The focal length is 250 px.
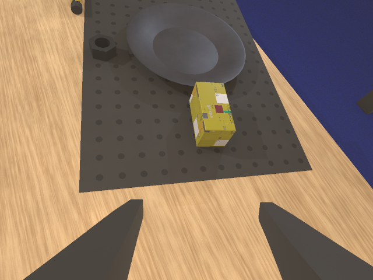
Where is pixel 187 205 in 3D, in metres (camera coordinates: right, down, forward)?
(0.000, 0.084, 0.318)

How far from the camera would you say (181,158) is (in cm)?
34.9

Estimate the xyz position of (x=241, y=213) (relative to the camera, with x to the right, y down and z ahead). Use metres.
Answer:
(0.074, 0.098, 0.329)

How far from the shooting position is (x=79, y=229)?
10.87 inches

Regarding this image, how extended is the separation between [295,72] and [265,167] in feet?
5.955

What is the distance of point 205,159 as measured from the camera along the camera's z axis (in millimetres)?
358

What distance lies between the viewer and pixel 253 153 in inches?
15.04

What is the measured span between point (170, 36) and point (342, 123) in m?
1.717

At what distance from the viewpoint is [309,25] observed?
92.60 inches

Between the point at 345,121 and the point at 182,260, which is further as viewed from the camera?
the point at 345,121

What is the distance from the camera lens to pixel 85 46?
416 mm

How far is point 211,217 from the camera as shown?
317 millimetres

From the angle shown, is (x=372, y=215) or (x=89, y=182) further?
(x=372, y=215)

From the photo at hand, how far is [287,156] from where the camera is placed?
15.52 inches

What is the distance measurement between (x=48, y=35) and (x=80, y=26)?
5.8cm

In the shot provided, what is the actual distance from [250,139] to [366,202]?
20.4 centimetres
